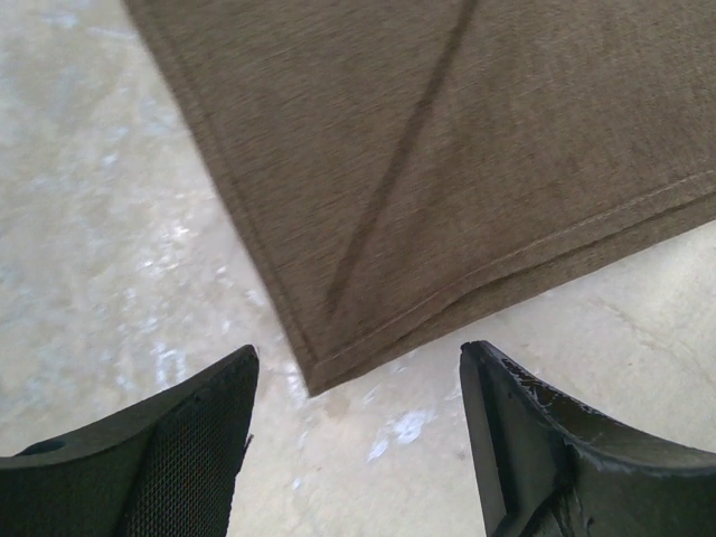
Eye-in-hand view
Input: From the camera, how far is the spot at pixel (474, 143)? (Unit: centimeters) Use a full sentence.
Output: The range from the camera to the spot at pixel (474, 143) is 20.5 cm.
Input: Find which of the spot at pixel (637, 59) and the spot at pixel (107, 499) lies farther from the camera. Use a full sentence.
Output: Of the spot at pixel (637, 59) and the spot at pixel (107, 499), the one farther from the camera is the spot at pixel (637, 59).
Input: depth from camera for the spot at pixel (632, 62)
(Unit: centimeters) Use a full sentence.
Output: The spot at pixel (632, 62) appears at a camera distance of 19.8 cm.
Input: Depth estimate for the spot at pixel (185, 177), please. (Unit: centimeters) Use a full sentence.
Output: The z-distance from the camera to the spot at pixel (185, 177) is 21.0 cm.
Input: what is distance between the spot at pixel (698, 57) and the spot at pixel (632, 62)
(Unit: centimeters) Use a full sentence.
Output: A string stretched from the spot at pixel (698, 57) to the spot at pixel (632, 62) would measure 2.9 cm.
Input: Could you estimate how far the spot at pixel (698, 57) is from the camera? (Unit: centimeters) Use a full sentence.
Output: From the lens, the spot at pixel (698, 57) is about 19.7 cm away.
